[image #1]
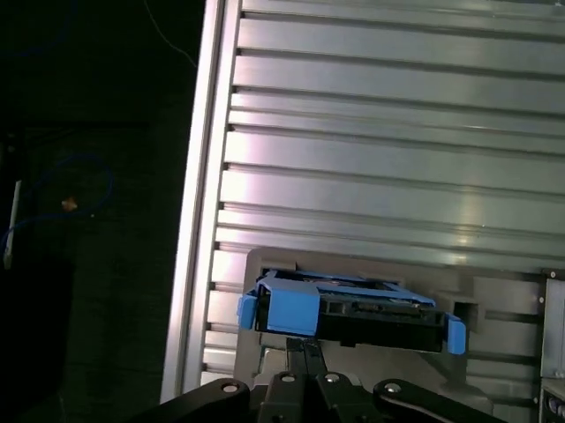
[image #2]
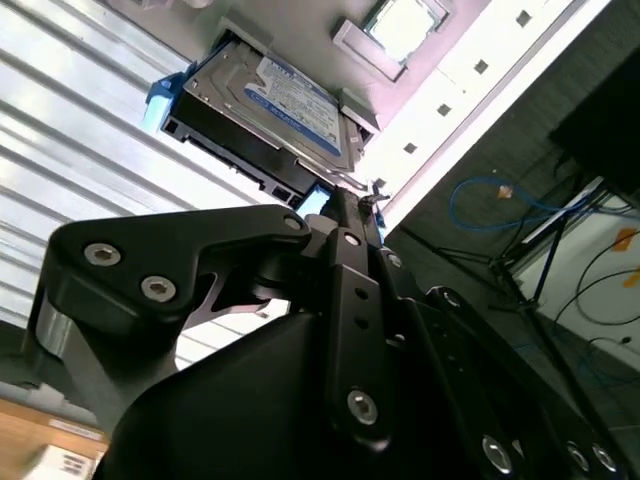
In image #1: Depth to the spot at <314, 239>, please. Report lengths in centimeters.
Close to 34.3 cm.
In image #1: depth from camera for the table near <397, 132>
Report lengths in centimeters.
About 34.6 cm.
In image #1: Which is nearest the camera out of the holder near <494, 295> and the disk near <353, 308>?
The disk, I think.
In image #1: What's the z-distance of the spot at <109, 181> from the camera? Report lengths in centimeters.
It's about 117.1 cm away.
